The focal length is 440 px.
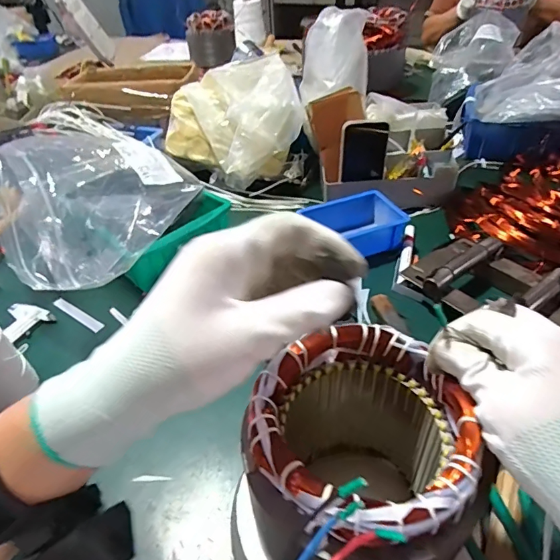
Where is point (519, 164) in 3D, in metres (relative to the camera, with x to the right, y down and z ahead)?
(0.451, -0.218, 0.827)

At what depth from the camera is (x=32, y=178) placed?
490mm

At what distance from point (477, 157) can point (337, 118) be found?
1.135 feet

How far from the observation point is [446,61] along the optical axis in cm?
114.4

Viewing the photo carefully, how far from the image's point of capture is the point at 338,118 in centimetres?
72.1

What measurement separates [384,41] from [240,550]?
44.74 inches

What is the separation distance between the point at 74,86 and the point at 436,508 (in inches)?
40.36

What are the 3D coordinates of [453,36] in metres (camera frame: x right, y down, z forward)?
(0.456, -0.638, 1.151)

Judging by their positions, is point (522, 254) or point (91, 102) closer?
point (522, 254)

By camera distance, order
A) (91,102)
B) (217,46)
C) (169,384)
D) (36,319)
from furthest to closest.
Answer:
(217,46) → (91,102) → (36,319) → (169,384)

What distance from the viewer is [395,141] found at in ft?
2.514

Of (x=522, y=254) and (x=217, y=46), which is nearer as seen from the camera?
(x=522, y=254)

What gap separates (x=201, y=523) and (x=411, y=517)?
0.244 metres

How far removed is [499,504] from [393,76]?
1.114m

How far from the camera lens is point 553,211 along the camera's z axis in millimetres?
704

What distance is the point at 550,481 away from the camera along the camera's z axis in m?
0.206

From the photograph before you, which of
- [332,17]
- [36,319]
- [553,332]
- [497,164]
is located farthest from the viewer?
[497,164]

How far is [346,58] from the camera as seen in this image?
737 millimetres

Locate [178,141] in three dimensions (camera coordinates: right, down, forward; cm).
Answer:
(-19.1, -26.1, 82.8)

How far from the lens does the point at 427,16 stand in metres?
1.672

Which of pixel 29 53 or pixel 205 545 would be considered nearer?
pixel 205 545

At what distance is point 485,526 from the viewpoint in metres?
0.361

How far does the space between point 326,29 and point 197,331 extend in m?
0.712
